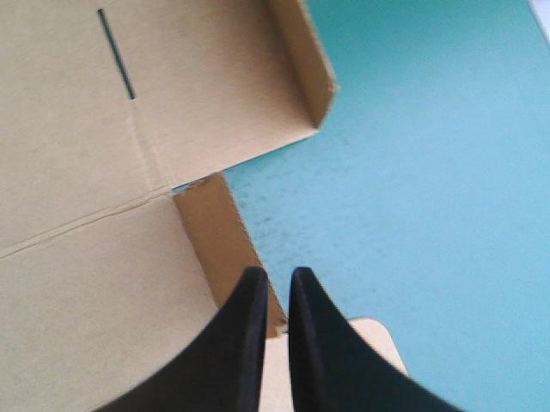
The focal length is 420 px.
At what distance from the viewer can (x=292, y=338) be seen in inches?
4.16

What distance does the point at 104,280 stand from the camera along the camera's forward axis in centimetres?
23.9

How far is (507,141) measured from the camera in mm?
339

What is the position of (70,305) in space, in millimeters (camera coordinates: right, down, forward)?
(-110, 65, 233)

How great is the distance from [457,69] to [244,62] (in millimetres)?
171

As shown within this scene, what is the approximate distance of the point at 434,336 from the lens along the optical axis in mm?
297

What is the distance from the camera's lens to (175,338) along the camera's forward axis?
0.246 m

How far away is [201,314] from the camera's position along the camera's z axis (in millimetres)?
252

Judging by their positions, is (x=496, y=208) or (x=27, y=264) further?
(x=496, y=208)

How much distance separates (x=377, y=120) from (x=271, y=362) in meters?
0.179

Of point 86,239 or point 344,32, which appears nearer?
point 86,239

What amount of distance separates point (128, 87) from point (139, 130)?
0.093 ft

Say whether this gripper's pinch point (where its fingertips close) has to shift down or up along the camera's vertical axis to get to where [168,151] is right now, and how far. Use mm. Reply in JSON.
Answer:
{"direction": "up", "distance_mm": 53}

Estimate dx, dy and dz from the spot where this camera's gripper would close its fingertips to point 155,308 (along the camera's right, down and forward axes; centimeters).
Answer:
(-7.0, 3.8, 12.3)

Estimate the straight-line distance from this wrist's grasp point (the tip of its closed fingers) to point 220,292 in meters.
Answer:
0.130

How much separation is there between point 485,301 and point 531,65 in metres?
0.200

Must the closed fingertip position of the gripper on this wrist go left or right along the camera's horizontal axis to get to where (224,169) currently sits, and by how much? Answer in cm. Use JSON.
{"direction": "left", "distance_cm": 3.2}

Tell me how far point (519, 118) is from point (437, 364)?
0.204 metres

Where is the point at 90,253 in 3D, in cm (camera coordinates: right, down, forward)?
(-10.3, 3.8, 24.0)

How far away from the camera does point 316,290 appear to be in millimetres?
103

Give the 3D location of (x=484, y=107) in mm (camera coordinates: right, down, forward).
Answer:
(166, -62, 337)

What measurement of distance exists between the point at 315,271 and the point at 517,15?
0.282 m

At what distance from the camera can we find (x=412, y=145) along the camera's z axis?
311 millimetres

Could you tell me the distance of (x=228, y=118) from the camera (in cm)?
27.6

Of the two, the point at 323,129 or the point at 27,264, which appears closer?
the point at 27,264
